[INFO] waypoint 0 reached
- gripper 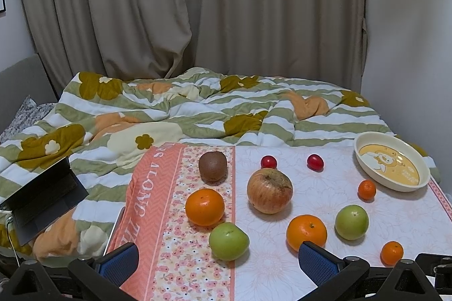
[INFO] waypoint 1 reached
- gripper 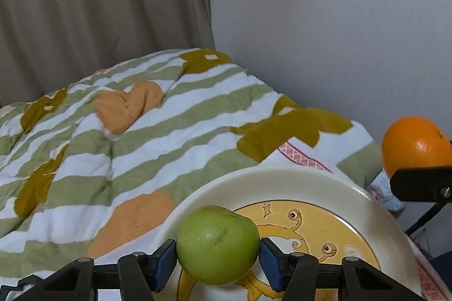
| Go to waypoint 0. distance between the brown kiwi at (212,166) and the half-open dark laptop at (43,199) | 655 mm. |
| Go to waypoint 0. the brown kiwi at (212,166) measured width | 52 mm. |
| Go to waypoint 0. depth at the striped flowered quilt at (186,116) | 1043 mm. |
